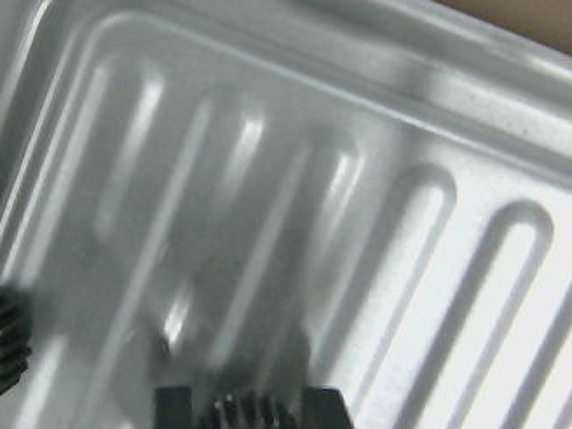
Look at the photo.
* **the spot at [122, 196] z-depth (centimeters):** 15.3
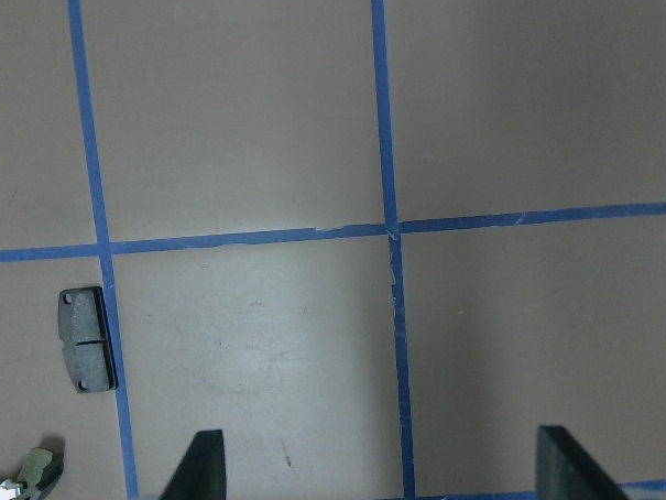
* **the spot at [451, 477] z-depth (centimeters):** 43.8
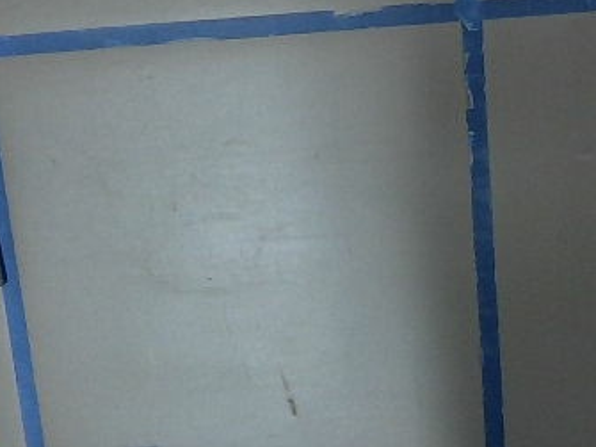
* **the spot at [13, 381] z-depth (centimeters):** 44.9
